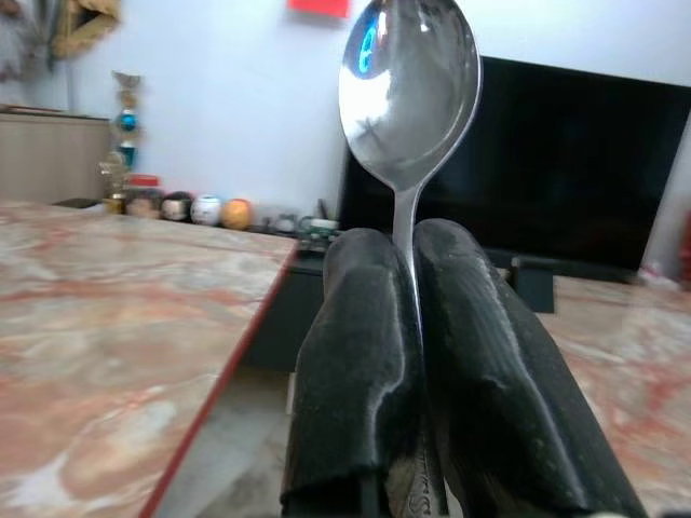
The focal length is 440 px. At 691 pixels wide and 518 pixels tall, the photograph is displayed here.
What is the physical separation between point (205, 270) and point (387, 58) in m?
0.592

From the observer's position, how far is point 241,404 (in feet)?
1.132

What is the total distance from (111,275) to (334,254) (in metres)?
0.579

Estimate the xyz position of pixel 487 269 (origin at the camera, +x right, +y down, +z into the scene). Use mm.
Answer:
(24, 2, 73)

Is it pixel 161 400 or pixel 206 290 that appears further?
pixel 206 290

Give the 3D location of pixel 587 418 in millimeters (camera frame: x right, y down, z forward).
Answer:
(34, 23, 62)

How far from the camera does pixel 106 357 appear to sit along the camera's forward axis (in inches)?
15.14

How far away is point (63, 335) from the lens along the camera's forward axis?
415 millimetres

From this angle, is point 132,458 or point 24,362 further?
point 24,362

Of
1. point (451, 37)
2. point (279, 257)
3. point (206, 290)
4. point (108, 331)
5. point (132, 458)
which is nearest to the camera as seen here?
point (451, 37)

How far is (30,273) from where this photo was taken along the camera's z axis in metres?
0.548

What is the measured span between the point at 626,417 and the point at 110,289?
1.910ft

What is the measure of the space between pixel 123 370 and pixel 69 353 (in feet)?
0.194

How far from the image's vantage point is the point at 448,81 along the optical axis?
10.6 cm

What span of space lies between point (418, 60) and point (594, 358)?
0.569 meters

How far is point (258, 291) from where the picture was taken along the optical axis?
1.942 feet

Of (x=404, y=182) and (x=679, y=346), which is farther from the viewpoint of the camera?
(x=679, y=346)

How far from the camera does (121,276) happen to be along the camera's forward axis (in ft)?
1.908

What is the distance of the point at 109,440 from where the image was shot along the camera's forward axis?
11.28 inches

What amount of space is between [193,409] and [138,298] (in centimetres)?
23.9

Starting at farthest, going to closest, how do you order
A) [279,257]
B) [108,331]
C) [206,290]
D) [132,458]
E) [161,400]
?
1. [279,257]
2. [206,290]
3. [108,331]
4. [161,400]
5. [132,458]

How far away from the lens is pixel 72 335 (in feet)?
1.369

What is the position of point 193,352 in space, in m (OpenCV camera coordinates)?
(-0.143, 0.092, 0.414)
